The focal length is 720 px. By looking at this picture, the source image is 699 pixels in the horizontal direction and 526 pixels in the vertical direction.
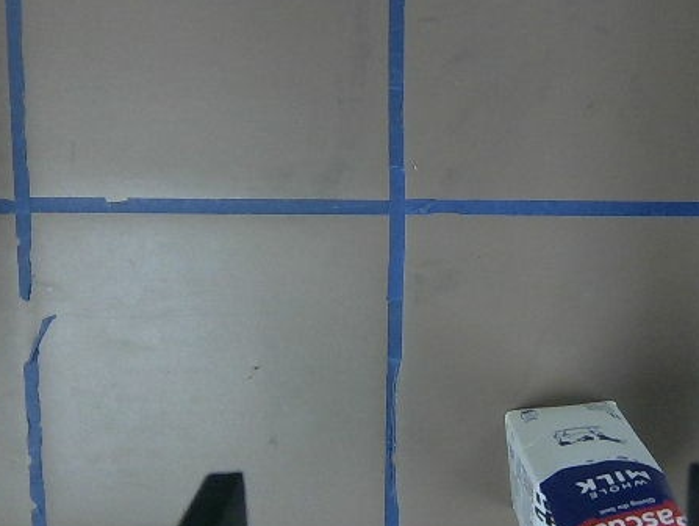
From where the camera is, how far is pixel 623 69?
0.441 metres

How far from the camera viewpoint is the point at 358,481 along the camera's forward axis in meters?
0.509

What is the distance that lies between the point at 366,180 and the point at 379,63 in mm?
75

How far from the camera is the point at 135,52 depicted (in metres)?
0.466

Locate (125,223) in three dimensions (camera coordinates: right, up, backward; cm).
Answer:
(-14.6, 2.7, -48.8)

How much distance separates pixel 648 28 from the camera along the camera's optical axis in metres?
0.435

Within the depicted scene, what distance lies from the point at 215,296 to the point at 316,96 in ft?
0.487

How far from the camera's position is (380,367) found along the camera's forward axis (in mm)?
492

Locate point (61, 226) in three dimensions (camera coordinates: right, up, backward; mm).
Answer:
(-188, 25, -492)

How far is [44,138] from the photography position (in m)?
0.481

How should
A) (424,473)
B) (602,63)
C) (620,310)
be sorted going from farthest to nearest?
(424,473) → (620,310) → (602,63)

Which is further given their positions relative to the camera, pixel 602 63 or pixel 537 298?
pixel 537 298

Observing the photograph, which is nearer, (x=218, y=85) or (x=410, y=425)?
(x=218, y=85)

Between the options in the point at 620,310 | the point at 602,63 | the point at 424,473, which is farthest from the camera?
the point at 424,473

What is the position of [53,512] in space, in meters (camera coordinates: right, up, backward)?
(-0.203, -0.172, -0.531)

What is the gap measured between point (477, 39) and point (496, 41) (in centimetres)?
1.2

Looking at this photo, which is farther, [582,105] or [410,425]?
[410,425]

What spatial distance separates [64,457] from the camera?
1.714 ft

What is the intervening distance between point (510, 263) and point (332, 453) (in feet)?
0.583

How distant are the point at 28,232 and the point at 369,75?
246 mm

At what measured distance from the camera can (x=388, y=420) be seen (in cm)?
49.9

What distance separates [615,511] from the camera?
0.339 metres

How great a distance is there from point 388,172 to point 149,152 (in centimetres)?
15.5
